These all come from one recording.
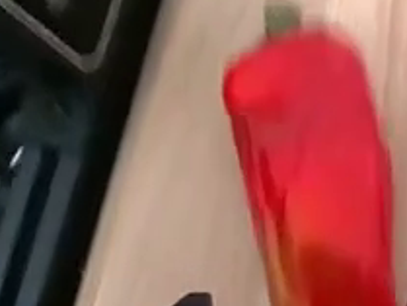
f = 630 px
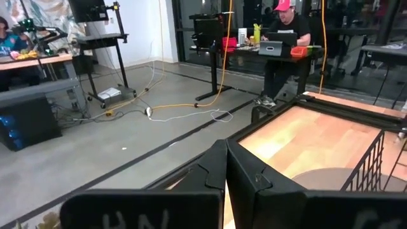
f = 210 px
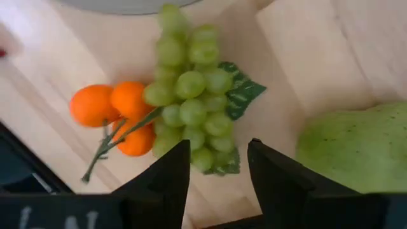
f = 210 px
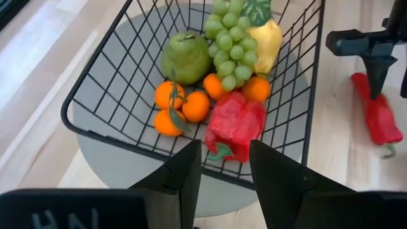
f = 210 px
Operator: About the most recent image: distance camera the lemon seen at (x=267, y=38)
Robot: about 308 mm
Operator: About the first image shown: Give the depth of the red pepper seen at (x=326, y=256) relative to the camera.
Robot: about 115 mm
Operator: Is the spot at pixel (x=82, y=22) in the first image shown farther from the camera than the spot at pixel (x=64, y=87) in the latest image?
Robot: no
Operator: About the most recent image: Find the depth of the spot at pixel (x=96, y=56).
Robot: about 208 mm
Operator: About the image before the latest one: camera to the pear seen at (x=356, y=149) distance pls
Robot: about 134 mm
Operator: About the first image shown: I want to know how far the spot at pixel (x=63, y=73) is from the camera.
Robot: about 164 mm
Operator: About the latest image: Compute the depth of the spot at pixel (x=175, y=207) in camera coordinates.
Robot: about 57 mm
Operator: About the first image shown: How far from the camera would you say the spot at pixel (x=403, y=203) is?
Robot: about 147 mm
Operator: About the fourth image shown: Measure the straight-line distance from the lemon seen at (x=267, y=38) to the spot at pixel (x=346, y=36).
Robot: about 102 mm
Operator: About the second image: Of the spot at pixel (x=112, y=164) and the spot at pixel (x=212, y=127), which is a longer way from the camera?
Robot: the spot at pixel (x=212, y=127)
